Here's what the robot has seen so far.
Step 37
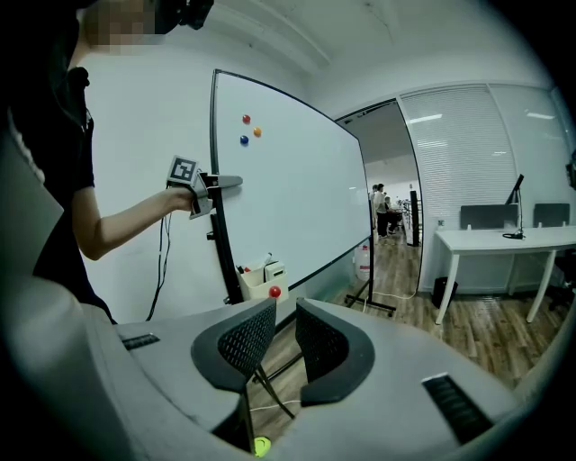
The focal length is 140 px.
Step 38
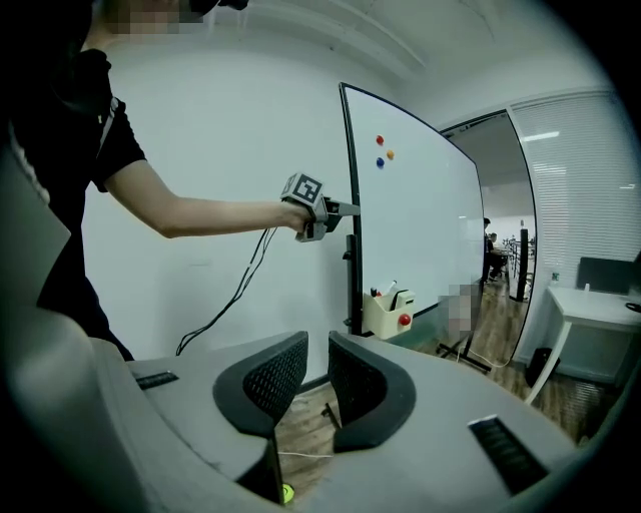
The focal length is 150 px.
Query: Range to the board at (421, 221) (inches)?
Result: 20.7
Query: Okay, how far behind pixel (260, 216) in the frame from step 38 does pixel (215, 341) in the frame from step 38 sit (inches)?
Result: 13.7
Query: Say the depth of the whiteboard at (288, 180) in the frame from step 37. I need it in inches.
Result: 19.7
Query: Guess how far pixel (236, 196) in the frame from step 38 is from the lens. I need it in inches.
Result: 27.0
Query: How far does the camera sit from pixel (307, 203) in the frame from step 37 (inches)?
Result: 22.2
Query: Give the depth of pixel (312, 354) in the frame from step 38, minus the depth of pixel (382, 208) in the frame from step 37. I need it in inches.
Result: -108.7
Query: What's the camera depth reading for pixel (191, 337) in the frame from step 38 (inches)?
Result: 23.1
